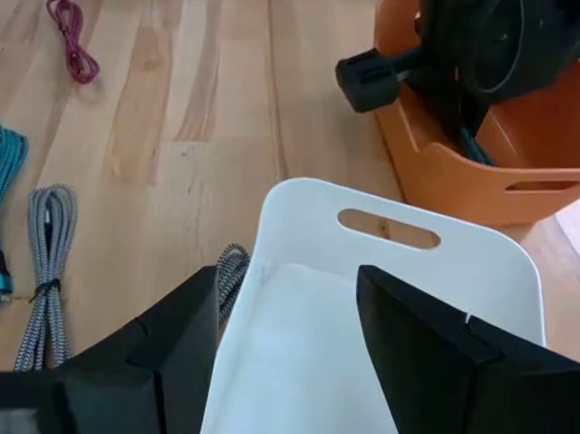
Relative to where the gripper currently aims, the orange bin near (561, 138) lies 22 cm to the right and 0 cm up.
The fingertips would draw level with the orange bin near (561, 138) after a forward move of 22 cm.
